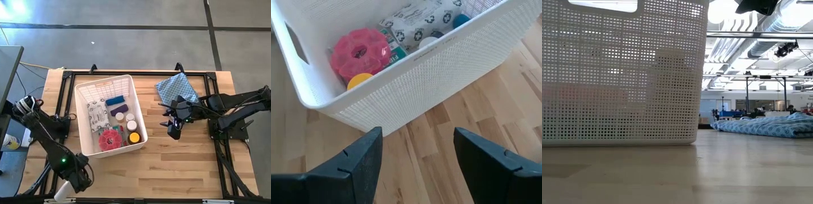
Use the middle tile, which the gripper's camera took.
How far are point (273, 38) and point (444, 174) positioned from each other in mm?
604

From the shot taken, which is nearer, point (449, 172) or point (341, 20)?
point (449, 172)

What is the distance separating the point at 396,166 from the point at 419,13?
0.34 m

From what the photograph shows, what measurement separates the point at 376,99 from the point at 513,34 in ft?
0.80

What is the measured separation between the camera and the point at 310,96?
0.20m

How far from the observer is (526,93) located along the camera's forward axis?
0.37 meters

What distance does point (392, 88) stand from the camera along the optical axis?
21.0 centimetres

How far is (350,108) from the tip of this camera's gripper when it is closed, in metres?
0.11

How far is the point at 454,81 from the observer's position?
319mm

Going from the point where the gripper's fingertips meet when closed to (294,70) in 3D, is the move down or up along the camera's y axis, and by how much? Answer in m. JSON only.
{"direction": "up", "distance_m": 0.054}

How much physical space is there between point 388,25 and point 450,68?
0.764 ft

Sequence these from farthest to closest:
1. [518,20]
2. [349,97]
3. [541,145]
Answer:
[541,145]
[518,20]
[349,97]

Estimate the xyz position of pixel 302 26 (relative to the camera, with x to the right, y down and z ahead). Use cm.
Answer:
(-19.4, -14.0, 33.5)

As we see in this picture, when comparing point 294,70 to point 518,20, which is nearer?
point 294,70

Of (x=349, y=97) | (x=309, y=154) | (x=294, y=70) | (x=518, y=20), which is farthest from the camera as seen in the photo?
(x=309, y=154)

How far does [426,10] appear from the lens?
0.42 m

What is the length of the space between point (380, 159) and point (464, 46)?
18.3 cm

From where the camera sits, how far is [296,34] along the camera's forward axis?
0.28 m

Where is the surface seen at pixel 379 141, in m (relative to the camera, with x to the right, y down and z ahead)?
(-0.014, 0.020, 0.094)

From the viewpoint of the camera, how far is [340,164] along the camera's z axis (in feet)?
0.21

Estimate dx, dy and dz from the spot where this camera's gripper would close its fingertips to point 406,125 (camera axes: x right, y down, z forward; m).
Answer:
(-0.010, 0.028, 0.266)

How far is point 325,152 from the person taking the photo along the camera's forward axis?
374mm

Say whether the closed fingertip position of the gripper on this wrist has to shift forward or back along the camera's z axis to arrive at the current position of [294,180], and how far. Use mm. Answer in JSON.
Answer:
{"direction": "back", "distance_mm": 75}

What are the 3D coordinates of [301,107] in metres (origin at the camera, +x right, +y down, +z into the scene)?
(-0.247, 0.014, 0.426)

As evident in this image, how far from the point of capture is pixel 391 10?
445mm

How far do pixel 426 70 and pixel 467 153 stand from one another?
148 millimetres
